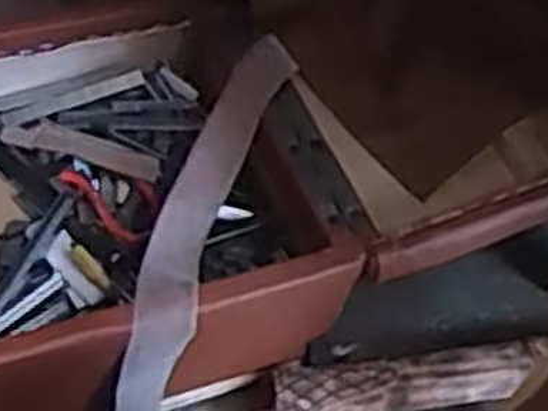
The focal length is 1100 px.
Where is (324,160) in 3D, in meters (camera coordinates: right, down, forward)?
(0.035, -0.031, 0.774)

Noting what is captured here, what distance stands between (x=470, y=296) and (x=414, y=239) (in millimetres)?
151

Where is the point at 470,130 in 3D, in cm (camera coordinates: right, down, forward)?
(14.0, -5.4, 80.1)

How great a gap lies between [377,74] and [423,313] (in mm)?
189

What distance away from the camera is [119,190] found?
79.9 cm

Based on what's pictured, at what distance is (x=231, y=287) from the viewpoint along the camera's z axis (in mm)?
686

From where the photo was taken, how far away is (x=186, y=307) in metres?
0.67

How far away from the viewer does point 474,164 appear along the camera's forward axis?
787mm

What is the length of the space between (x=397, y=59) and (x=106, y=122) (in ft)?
0.74

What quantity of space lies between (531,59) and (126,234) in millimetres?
323

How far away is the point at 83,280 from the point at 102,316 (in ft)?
0.27

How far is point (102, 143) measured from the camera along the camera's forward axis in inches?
32.01

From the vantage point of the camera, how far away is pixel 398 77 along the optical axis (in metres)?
0.83

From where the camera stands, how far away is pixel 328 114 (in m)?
0.79

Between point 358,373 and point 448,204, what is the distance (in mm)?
138

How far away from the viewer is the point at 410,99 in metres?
0.82

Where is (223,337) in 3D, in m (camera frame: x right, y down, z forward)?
(-0.033, 0.085, 0.704)

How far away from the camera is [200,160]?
77.3 centimetres

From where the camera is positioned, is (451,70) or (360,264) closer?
(360,264)
